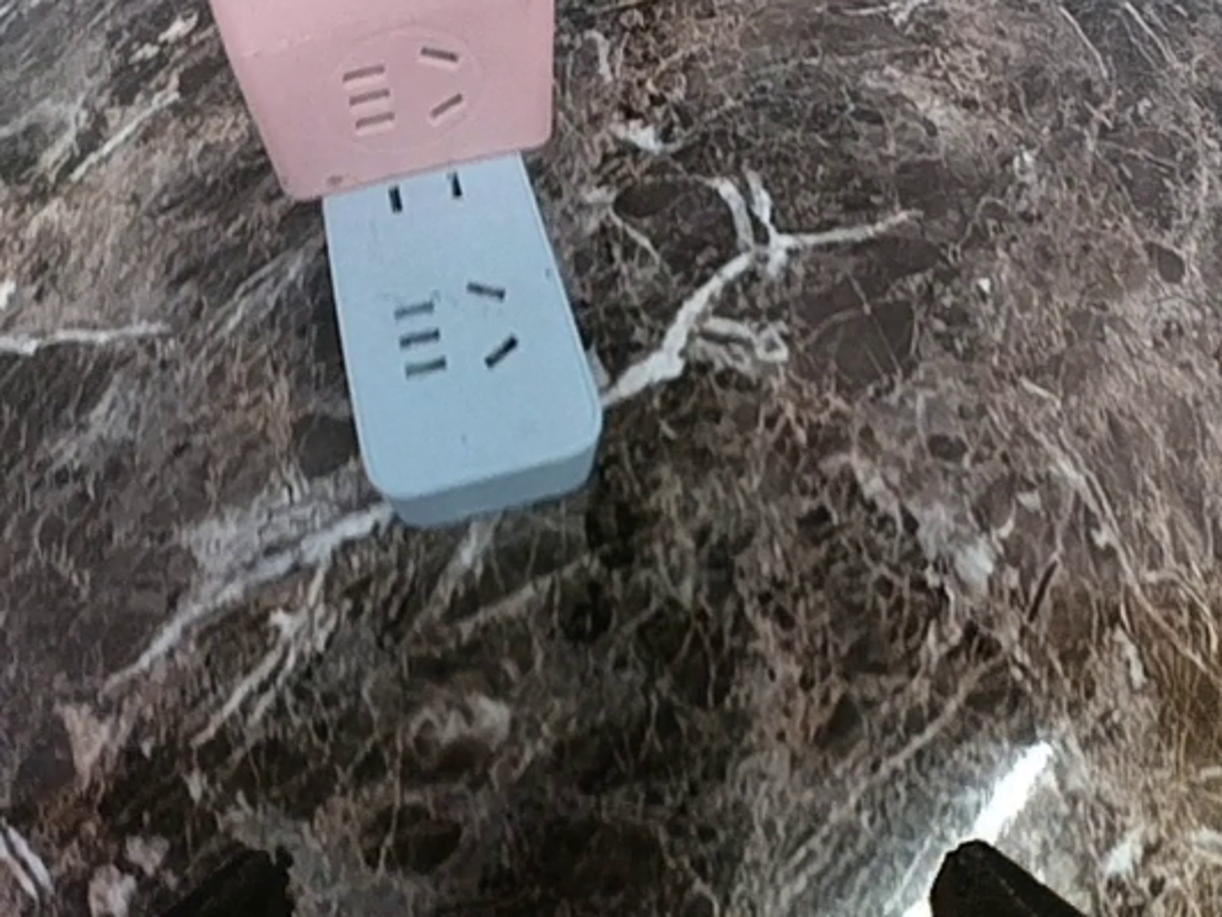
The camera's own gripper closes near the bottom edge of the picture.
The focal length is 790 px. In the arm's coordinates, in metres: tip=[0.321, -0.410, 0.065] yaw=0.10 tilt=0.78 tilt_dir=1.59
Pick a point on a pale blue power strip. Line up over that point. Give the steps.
Pale blue power strip: pixel (478, 414)
Where the gripper would land: (603, 861)
Error right in the picture ≈ -0.023 m
Error up in the picture ≈ 0.080 m
Picture right, in the arm's axes = (cos(yaw), sin(yaw)) = (cos(0.10), sin(0.10)) = (0.995, 0.100)
Picture up, in the arm's axes = (-sin(yaw), cos(yaw)) = (-0.100, 0.995)
Move = error right · picture right + error up · picture up = -0.023 · (0.995, 0.100) + 0.080 · (-0.100, 0.995) = (-0.031, 0.077) m
Target = tip + move = (0.321, -0.410) + (-0.031, 0.077) = (0.290, -0.333) m
Distance to move = √((-0.031)² + 0.077²) = 0.083 m
Already lined up (within 0.02 m)? 0.083 ≥ 0.02, so no
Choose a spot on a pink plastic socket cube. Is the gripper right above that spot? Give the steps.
Pink plastic socket cube: pixel (391, 51)
Where the gripper would land: (603, 861)
Error right in the picture ≈ -0.040 m
Error up in the picture ≈ 0.135 m
Picture right, in the arm's axes = (cos(yaw), sin(yaw)) = (cos(0.10), sin(0.10)) = (0.995, 0.100)
Picture up, in the arm's axes = (-sin(yaw), cos(yaw)) = (-0.100, 0.995)
Move = error right · picture right + error up · picture up = -0.040 · (0.995, 0.100) + 0.135 · (-0.100, 0.995) = (-0.053, 0.130) m
Target = tip + move = (0.321, -0.410) + (-0.053, 0.130) = (0.268, -0.280) m
Distance to move = √((-0.053)² + 0.130²) = 0.140 m
Lined up (within 0.02 m)? 0.140 ≥ 0.02, so no
